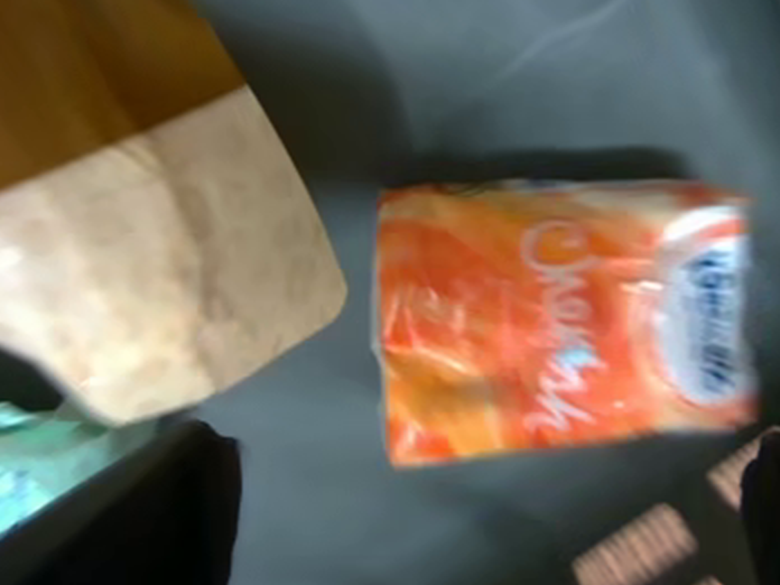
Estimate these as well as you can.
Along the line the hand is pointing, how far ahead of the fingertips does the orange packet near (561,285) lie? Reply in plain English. For the fingertips to be even with the orange packet near (561,285), the arm must advance 0.05m.
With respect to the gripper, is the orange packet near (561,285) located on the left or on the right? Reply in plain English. To grasp the orange packet near (561,285), the jaws have to slide right.
